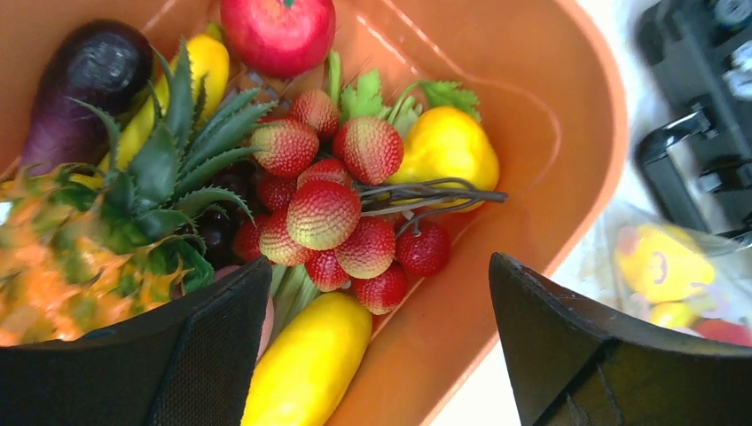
The correct sideways move for the gripper to avoid the red apple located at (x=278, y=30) is to the right.
The gripper backs away from the long yellow fruit located at (x=309, y=363) by moving to the right.
Toward the red apple, the long yellow fruit located at (x=309, y=363) must move in the image in this vertical direction: up.
